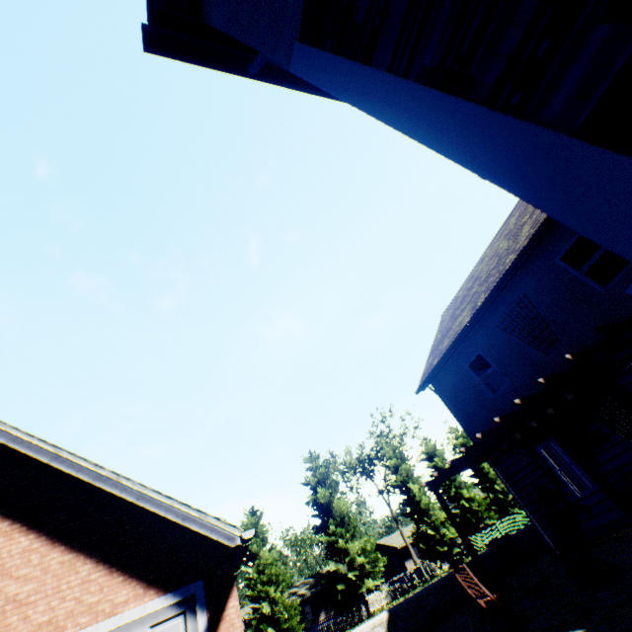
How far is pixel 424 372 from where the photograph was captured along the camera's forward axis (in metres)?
15.2

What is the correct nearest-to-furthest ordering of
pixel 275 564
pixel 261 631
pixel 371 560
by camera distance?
pixel 261 631 < pixel 275 564 < pixel 371 560

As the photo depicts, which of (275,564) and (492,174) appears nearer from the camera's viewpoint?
(492,174)

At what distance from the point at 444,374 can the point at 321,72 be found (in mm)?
13889

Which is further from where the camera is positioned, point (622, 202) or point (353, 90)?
point (353, 90)

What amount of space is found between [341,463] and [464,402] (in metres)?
44.8

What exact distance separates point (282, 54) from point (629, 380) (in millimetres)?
10962

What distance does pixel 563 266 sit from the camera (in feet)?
30.6

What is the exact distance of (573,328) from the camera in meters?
9.23

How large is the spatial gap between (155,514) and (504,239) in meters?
15.5

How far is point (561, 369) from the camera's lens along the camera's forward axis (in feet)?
31.4

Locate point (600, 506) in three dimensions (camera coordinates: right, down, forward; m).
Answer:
(8.08, 5.39, 8.96)

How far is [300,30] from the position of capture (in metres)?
1.58

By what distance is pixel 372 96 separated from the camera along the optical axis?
1099mm

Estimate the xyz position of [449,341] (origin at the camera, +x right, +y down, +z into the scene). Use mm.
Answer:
(5630, 1060, 13297)

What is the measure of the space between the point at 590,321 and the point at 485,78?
430 inches

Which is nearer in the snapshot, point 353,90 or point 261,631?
point 353,90

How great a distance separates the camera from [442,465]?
3812 centimetres

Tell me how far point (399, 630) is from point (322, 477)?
23396 millimetres

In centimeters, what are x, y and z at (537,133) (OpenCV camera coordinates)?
(45, -37, 65)

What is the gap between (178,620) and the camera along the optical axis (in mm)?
5863

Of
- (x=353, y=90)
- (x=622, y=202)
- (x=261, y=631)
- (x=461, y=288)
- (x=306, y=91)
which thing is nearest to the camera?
(x=622, y=202)

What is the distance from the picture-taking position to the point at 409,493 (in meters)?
34.2
